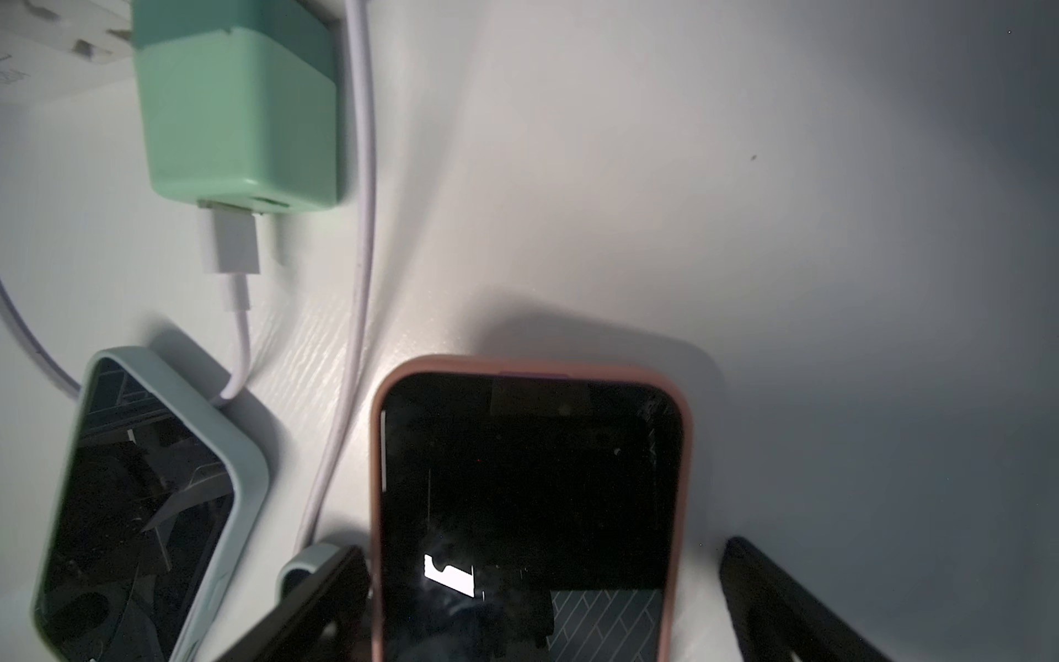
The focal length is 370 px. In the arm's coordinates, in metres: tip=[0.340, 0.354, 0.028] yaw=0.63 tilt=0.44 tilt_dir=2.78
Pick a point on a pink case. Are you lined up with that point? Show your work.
Pink case: pixel (685, 464)
Spot straight below the gripper: (534, 552)
Gap right in the image ≈ 0.035 m
Gap up in the image ≈ 0.025 m
Image right, in the arm's axes = (cos(yaw), sin(yaw)) = (cos(0.63), sin(0.63)) = (0.808, 0.589)
Image up, in the arm's axes = (-sin(yaw), cos(yaw)) = (-0.589, 0.808)
Move = gap right · image right + gap up · image up = 0.035 · (0.808, 0.589) + 0.025 · (-0.589, 0.808) = (0.014, 0.041) m
Target = tip + move = (0.340, 0.354) + (0.014, 0.041) = (0.354, 0.395) m
Length of the move = √(0.014² + 0.041²) = 0.043 m
Lined up (within 0.02 m)? 0.043 ≥ 0.02, so no
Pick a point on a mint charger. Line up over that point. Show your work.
Mint charger: pixel (240, 115)
Spot straight below the gripper: (534, 552)
Gap right in the image ≈ -0.063 m
Gap up in the image ≈ 0.097 m
Image right, in the arm's axes = (cos(yaw), sin(yaw)) = (cos(0.63), sin(0.63)) = (0.808, 0.589)
Image up, in the arm's axes = (-sin(yaw), cos(yaw)) = (-0.589, 0.808)
Move = gap right · image right + gap up · image up = -0.063 · (0.808, 0.589) + 0.097 · (-0.589, 0.808) = (-0.108, 0.041) m
Target = tip + move = (0.340, 0.354) + (-0.108, 0.041) = (0.232, 0.395) m
Length of the move = √((-0.108)² + 0.041²) = 0.116 m
Lined up to begin with (within 0.02 m)? 0.116 ≥ 0.02, so no
